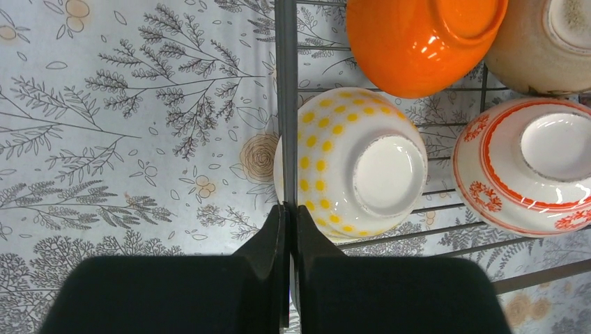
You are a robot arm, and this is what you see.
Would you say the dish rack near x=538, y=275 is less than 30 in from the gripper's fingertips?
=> yes
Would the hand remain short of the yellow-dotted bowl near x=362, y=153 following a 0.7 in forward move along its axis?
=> yes
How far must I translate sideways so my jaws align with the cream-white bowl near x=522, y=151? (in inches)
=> right 6 in
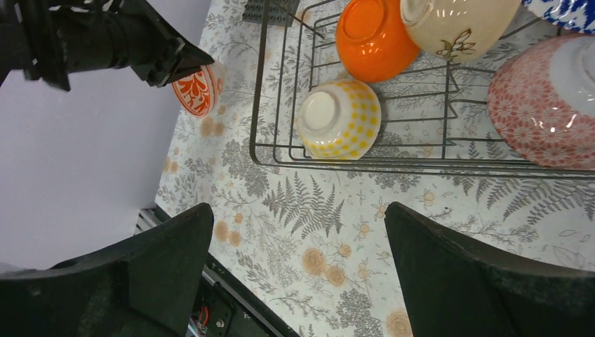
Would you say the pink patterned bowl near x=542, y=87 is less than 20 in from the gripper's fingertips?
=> yes
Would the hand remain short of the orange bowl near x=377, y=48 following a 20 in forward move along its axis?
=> no
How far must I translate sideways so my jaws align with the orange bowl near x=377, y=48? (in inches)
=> right 3 in
